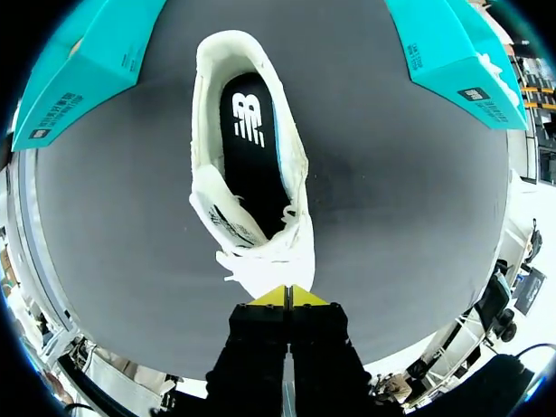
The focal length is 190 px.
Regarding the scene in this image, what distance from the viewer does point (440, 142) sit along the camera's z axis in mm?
225

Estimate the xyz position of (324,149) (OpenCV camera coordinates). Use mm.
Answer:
(55, -72, 220)

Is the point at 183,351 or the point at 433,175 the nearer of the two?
the point at 433,175

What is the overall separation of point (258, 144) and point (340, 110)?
119mm

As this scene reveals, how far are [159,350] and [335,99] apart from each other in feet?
1.971

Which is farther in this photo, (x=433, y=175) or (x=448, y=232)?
(x=448, y=232)

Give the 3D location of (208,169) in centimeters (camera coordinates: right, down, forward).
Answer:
(-5.7, -3.2, 14.5)

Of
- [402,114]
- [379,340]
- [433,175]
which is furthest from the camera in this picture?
[379,340]

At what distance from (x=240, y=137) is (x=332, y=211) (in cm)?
14.3

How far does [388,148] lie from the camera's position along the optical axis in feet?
0.734

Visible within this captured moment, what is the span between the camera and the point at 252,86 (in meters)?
0.156

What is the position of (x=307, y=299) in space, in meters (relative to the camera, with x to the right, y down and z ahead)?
(0.015, 0.046, 0.088)

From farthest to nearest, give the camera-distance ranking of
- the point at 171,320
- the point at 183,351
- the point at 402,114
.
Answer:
the point at 183,351, the point at 171,320, the point at 402,114

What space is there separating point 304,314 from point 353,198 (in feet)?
0.635

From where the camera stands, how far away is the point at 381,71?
19.5 centimetres

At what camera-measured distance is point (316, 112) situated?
208mm

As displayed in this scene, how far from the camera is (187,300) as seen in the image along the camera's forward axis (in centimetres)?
25.6

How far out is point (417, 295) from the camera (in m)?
0.298

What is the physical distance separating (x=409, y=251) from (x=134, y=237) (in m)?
0.449

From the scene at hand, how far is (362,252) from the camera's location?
257mm

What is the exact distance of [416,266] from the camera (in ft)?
0.908

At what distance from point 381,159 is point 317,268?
0.178m
